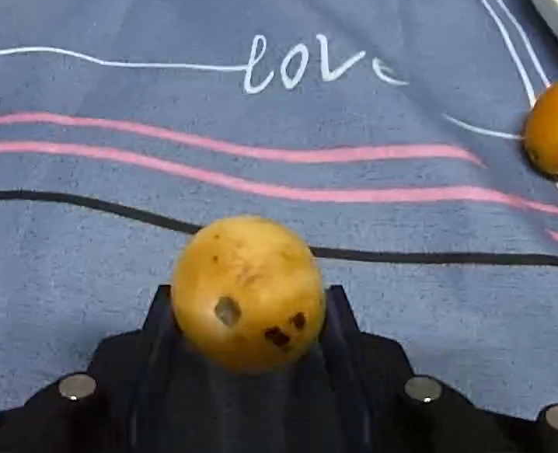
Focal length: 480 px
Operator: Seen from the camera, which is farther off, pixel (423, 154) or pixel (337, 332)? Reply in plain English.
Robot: Pixel (423, 154), it's more distant.
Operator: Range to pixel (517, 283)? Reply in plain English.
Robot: Depth: 131 millimeters.
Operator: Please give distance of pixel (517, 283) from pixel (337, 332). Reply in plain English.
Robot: approx 65 millimeters
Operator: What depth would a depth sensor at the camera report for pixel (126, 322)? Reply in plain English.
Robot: Estimated at 123 millimeters.
